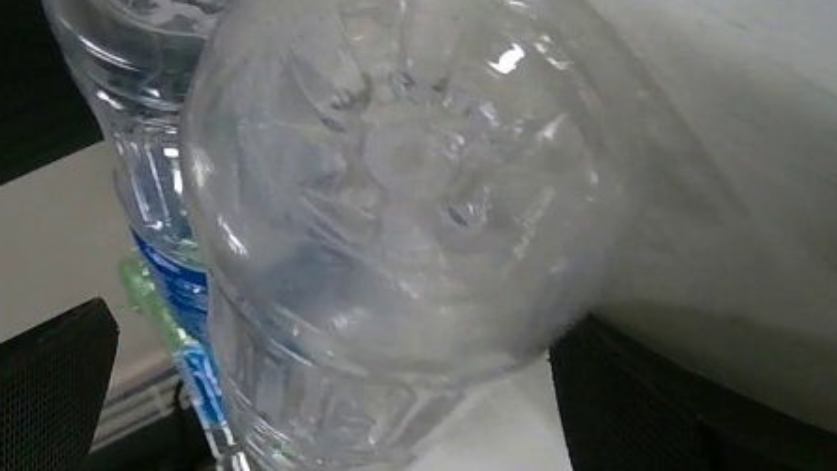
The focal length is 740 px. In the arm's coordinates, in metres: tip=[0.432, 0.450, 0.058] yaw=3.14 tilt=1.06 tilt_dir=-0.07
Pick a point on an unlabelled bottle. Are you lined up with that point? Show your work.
Unlabelled bottle: pixel (402, 197)
Where the gripper would land if it went straight down: (488, 241)
Gap right in the picture ≈ 0.014 m, ignoring height (the point only appears left of the landing spot because of the viewpoint)
Gap up in the picture ≈ 0.041 m
Picture right, in the arm's axes = (cos(yaw), sin(yaw)) = (cos(3.14), sin(3.14)) = (-1.000, 0.002)
Picture up, in the arm's axes = (-sin(yaw), cos(yaw)) = (-0.002, -1.000)
Move = gap right · picture right + gap up · picture up = 0.014 · (-1.000, 0.002) + 0.041 · (-0.002, -1.000) = (-0.014, -0.041) m
Target = tip + move = (0.432, 0.450) + (-0.014, -0.041) = (0.418, 0.409) m
Length of the move = √((-0.014)² + (-0.041)²) = 0.043 m
Lined up (within 0.02 m)? 0.043 ≥ 0.02, so no
